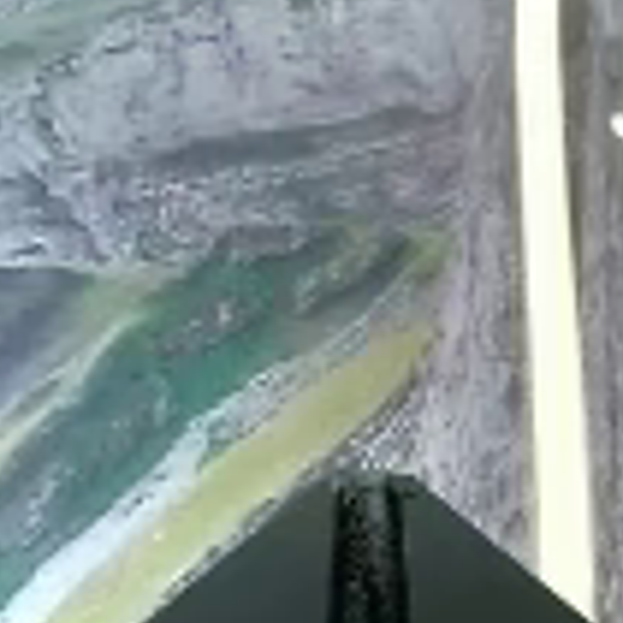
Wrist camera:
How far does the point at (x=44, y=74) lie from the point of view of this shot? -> 45.5 cm
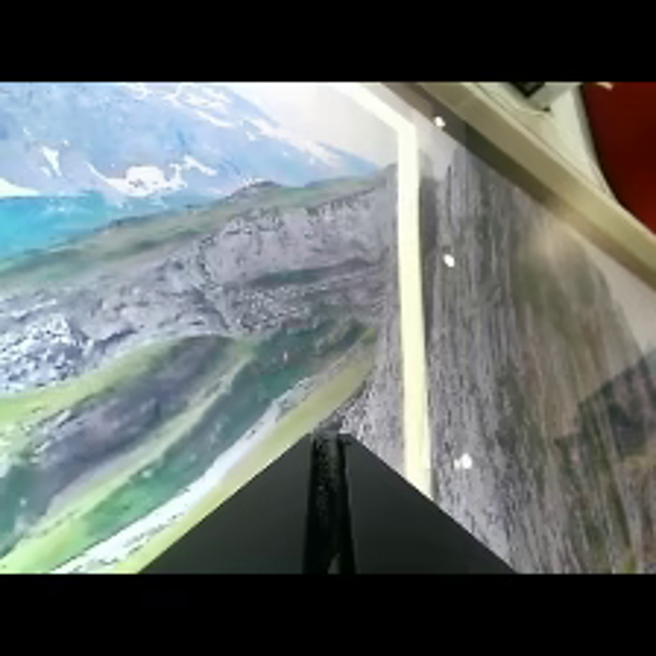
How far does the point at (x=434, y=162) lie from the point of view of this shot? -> 74.2 cm
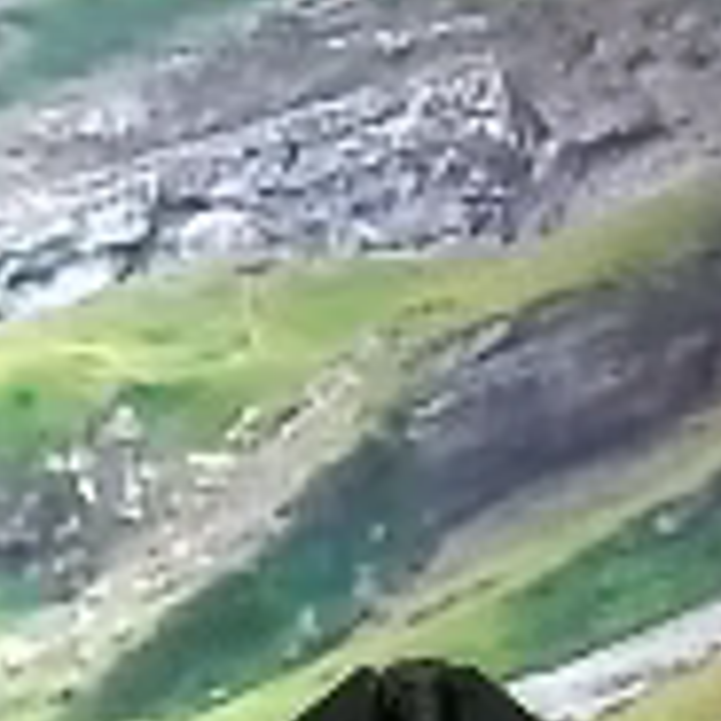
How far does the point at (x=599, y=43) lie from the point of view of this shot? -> 37.9 cm
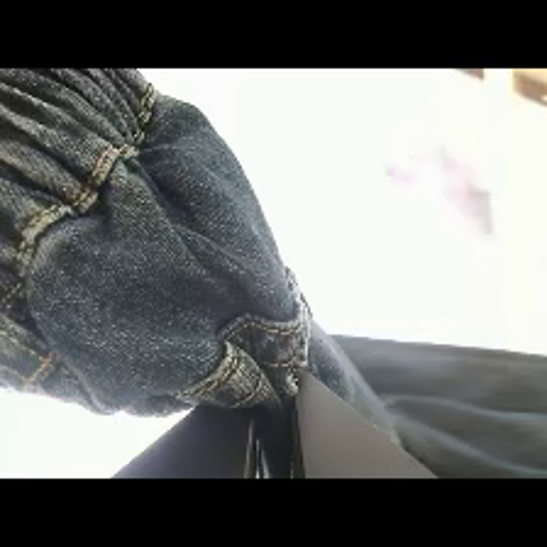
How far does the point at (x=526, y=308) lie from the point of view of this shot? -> 64.4 cm
